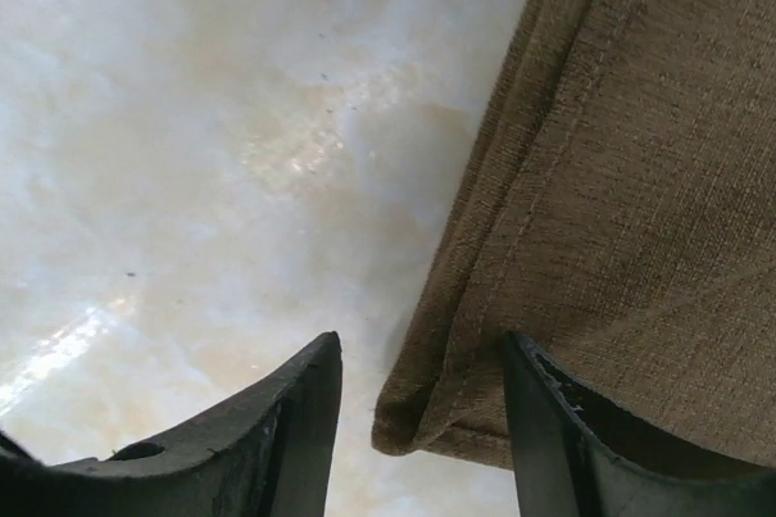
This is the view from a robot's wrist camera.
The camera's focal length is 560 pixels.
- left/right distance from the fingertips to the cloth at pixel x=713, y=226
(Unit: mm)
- Just about 80 mm to the right.
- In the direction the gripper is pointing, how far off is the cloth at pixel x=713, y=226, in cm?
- Still 2.5 cm.
